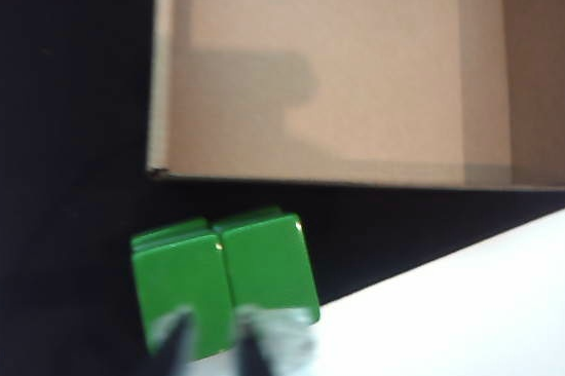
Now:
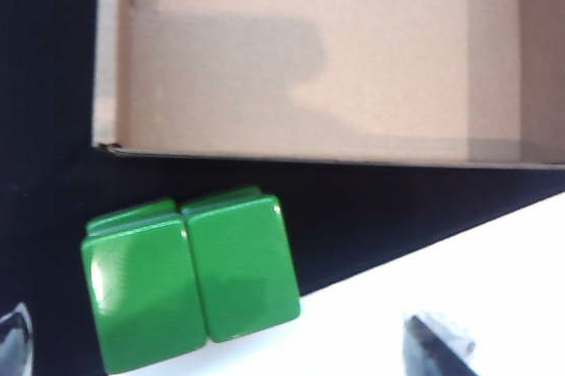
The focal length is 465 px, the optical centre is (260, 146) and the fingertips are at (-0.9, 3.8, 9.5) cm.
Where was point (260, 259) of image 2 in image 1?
[284, 270]
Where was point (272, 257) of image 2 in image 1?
[295, 268]
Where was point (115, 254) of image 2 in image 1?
[161, 264]
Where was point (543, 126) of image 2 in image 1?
[531, 153]
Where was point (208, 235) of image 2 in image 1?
[239, 248]
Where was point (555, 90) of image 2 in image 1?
[540, 121]
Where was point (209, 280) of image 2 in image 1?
[240, 289]
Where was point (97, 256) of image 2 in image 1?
[145, 266]
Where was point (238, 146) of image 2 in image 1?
[260, 170]
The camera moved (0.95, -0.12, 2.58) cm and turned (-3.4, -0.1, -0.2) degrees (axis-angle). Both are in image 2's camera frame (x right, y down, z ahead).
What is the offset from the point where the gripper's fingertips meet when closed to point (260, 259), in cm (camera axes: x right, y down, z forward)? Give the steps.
In image 1: (284, 270)
Lens distortion: small
With the camera's turn undone = (284, 270) rotated by (3.4, 0.1, 0.2) degrees = (284, 241)
Parallax in x = 284 - 260 = 24 px
Pixels from centre = 284 - 260 = 24 px
Depth = (focal length * move right - pixels from centre * move ahead) / parallax = (465 * 0.95 - 24 * 2.58) / 24 = (441.75 - 61.92) / 24 = 379.83 / 24 = 15.8 cm
Right of the camera = (x - centre x) * depth / focal length = (260 - 260) * 15.8 / 465 = 0.0 cm
Down from the camera = (y - centre y) * depth / focal length = (259 - 146) * 15.8 / 465 = 3.8 cm
Offset = (right, down, depth) - fingertips = (0.0, 3.8, 15.8) - (-0.9, 3.8, 9.5) = (0.9, 0.0, 6.3) cm
Would closing now pinch that exact spot? no
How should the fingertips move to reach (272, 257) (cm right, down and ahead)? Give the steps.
In image 1: (295, 268)
Lens distortion: small
With the camera's turn undone = (295, 268) rotated by (3.4, 0.1, 0.2) degrees = (295, 239)
Parallax in x = 295 - 272 = 23 px
Pixels from centre = 295 - 260 = 35 px
Depth = (focal length * move right - pixels from centre * move ahead) / parallax = (465 * 0.95 - 35 * 2.58) / 23 = (441.75 - 90.3) / 23 = 351.45 / 23 = 15.3 cm
Right of the camera = (x - centre x) * depth / focal length = (272 - 260) * 15.3 / 465 = 0.4 cm
Down from the camera = (y - centre y) * depth / focal length = (257 - 146) * 15.3 / 465 = 3.7 cm
Offset = (right, down, depth) - fingertips = (0.4, 3.7, 15.3) - (-0.9, 3.8, 9.5) = (1.3, -0.1, 5.8) cm
Would closing now pinch that exact spot? no
